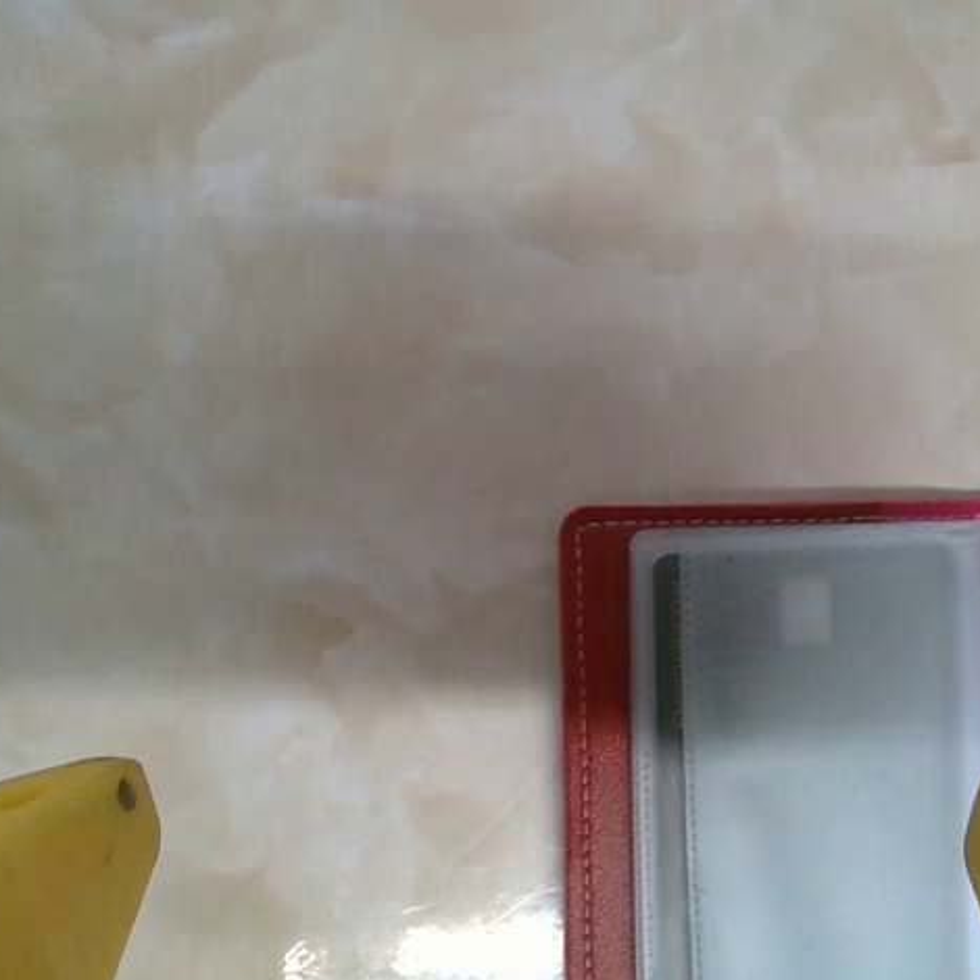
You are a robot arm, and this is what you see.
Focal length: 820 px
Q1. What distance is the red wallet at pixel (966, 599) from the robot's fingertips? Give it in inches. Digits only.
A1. 3.7

